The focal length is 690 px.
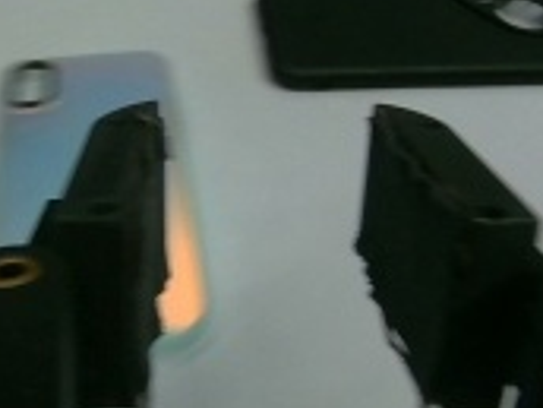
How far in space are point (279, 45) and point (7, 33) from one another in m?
0.133

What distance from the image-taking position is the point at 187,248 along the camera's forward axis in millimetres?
249

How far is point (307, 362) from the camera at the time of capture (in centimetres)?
22.6

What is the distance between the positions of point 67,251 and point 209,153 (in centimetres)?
20.6

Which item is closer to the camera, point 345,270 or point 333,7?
point 345,270

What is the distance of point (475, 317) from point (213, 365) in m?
0.151

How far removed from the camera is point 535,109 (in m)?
0.319

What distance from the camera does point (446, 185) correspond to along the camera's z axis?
83 millimetres

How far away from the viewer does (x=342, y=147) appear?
291 millimetres

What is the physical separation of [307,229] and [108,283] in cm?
18.6

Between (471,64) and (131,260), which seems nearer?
(131,260)

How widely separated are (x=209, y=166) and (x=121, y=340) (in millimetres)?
198

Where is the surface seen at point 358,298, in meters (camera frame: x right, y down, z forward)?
(0.029, 0.032, 0.244)

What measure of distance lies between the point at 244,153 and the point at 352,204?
0.158ft

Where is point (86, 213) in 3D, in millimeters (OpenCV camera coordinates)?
(-21, 1, 77)

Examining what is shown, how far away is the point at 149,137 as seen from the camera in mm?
97

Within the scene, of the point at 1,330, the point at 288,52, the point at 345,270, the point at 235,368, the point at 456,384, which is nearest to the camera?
the point at 1,330

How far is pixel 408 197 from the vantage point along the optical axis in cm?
8.9

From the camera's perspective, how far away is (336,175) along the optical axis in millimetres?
280

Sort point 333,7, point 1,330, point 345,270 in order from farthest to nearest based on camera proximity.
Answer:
point 333,7
point 345,270
point 1,330

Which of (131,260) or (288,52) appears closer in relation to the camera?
(131,260)

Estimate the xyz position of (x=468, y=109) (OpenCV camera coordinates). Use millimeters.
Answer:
(87, -43, 314)

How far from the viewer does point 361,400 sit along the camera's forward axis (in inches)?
8.67
